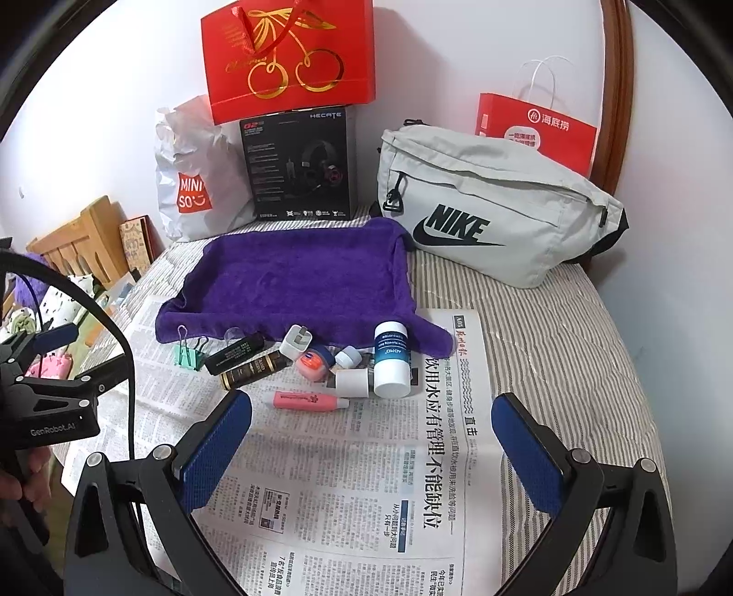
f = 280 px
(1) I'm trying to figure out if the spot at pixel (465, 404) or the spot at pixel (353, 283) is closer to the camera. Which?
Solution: The spot at pixel (465, 404).
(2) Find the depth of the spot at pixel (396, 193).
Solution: 41.5 centimetres.
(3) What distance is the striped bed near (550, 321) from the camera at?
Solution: 34.5 centimetres.
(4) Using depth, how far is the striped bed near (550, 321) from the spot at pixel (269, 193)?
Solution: 55.7 centimetres.
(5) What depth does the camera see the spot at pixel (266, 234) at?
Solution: 45.3 centimetres.
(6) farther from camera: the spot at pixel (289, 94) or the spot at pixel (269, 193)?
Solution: The spot at pixel (269, 193).
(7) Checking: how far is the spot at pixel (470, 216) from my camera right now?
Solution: 36.9 centimetres.
